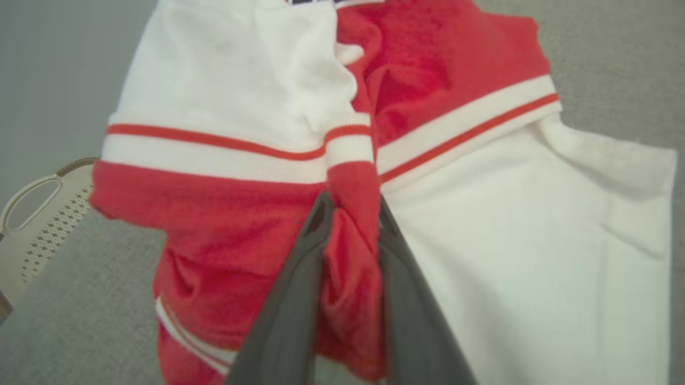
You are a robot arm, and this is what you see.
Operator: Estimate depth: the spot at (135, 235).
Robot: ~12.5 centimetres.
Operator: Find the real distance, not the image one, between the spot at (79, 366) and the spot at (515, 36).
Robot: ~24.3 centimetres.
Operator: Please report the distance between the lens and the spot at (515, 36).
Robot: ~12.2 centimetres.
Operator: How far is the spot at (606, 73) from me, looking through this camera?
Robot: ~12.8 centimetres.
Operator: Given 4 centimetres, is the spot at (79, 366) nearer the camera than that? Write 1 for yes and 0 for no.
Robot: 0
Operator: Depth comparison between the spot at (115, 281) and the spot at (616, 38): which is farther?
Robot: The spot at (616, 38).
